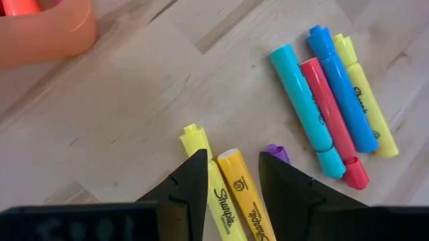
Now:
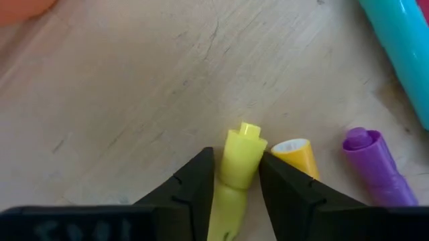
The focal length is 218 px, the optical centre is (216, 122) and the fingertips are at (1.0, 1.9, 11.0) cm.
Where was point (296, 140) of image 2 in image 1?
[231, 150]
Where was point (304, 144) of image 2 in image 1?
[236, 153]
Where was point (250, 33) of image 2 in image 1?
[210, 80]
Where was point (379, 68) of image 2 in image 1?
[287, 109]
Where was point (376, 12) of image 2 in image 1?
[283, 78]
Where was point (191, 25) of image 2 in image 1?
[173, 72]
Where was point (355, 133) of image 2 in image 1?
[270, 147]
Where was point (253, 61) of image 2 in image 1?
[211, 97]
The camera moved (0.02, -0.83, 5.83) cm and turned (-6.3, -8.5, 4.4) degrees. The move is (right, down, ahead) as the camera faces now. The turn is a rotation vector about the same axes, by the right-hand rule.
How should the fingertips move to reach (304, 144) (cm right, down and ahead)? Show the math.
In image 1: (236, 153)
Lens distortion: small
Corrected for the turn = (236, 153) rotated by (6.3, 8.5, -4.4) degrees = (270, 126)
Shift in x = 270 − 304 = -34 px
Pixels from centre = 270 − 216 = 54 px
Depth = (focal length × move right − pixels from centre × move ahead) / shift = (218 × 0.02 − 54 × 5.83) / (-34) = (4.36 − 314.82) / (-34) = -310.46 / (-34) = 9.1 cm
Right of the camera = (x − centre x) × depth / focal length = (304 − 216) × 9.1 / 218 = 3.7 cm
Down from the camera = (y − centre y) × depth / focal length = (144 − 122) × 9.1 / 218 = 0.9 cm
Offset = (right, down, depth) − fingertips = (3.7, 0.9, 9.1) − (1.0, 1.9, 11.0) = (2.7, -1.0, -1.9) cm
Between the fingers? maybe
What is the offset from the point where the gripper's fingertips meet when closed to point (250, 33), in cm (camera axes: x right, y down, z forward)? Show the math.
In image 1: (210, 80)
Lens distortion: small
Corrected for the turn = (210, 80) rotated by (6.3, 8.5, -4.4) degrees = (238, 53)
Shift in y = 53 − 33 = 20 px
Pixels from centre = 53 − 122 = -69 px
Depth = (focal length × move down − pixels from centre × move ahead) / shift = (218 × (-0.83) − (-69) × 5.83) / 20 = (-180.94 − (-402.27)) / 20 = 221.33 / 20 = 11.1 cm
Right of the camera = (x − centre x) × depth / focal length = (250 − 216) × 11.1 / 218 = 1.7 cm
Down from the camera = (y − centre y) × depth / focal length = (33 − 122) × 11.1 / 218 = -4.5 cm
Offset = (right, down, depth) − fingertips = (1.7, -4.5, 11.1) − (1.0, 1.9, 11.0) = (0.7, -6.4, 0.1) cm
Between the fingers? no
